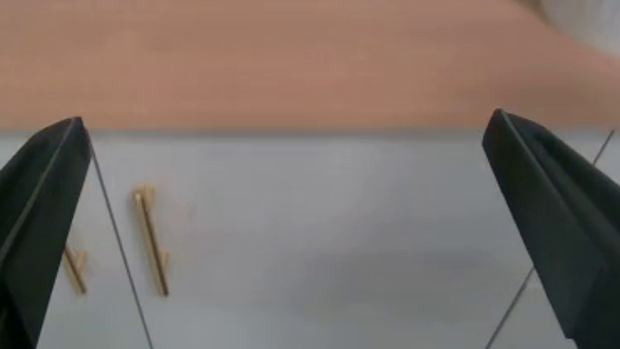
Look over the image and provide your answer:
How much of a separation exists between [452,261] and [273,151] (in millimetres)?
240

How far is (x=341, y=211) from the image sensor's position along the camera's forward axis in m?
0.472

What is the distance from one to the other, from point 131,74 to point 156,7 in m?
0.104

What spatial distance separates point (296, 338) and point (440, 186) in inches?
11.82

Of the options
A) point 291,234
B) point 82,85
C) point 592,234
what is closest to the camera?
point 592,234

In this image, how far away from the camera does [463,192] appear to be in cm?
46.8

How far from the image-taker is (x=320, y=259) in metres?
0.527

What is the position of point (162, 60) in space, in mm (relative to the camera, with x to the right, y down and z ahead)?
(-116, -89, 412)

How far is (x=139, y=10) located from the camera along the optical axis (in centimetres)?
46.5

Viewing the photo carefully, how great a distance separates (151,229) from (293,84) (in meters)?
0.171

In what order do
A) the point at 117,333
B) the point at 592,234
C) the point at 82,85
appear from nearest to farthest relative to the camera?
the point at 592,234, the point at 82,85, the point at 117,333

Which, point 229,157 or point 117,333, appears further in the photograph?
point 117,333

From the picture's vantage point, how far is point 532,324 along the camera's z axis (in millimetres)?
671

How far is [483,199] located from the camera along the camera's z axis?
18.78 inches

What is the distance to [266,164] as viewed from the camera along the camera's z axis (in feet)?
1.370

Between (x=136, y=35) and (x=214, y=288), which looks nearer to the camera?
(x=136, y=35)

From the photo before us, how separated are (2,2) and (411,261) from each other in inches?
17.99

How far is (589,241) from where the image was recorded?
0.323ft

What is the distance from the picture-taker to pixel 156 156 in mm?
399

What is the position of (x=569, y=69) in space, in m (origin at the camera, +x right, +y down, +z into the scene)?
(0.196, -0.081, 0.435)

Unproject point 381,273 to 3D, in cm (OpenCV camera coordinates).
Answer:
(6.9, 9.7, 55.3)

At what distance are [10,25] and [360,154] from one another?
0.317 meters

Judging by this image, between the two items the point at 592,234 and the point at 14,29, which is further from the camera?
the point at 14,29
